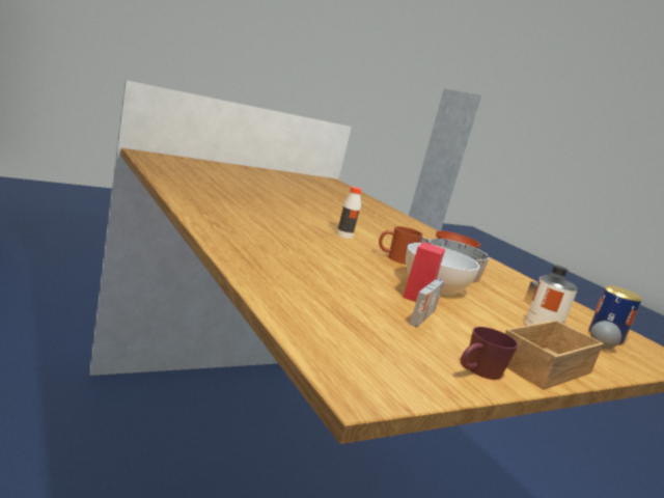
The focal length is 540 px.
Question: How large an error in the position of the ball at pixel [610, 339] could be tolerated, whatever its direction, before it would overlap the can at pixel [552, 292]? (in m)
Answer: 0.055

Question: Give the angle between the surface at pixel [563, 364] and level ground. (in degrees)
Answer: 90

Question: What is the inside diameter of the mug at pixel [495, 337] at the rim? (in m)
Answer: 0.069

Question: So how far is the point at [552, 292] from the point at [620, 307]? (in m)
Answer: 0.171

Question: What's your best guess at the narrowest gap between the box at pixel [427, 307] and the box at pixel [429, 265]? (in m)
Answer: 0.012

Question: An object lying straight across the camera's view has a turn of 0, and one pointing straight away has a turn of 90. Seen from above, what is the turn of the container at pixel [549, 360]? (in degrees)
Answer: 39

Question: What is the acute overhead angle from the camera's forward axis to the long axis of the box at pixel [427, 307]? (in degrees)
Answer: 23

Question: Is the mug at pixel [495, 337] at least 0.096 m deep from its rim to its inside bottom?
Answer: no

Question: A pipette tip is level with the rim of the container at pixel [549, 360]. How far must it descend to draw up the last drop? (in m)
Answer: 0.057

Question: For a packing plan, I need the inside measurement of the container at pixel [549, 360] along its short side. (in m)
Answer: 0.086

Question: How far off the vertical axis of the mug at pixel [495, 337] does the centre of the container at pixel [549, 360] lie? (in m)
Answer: 0.144

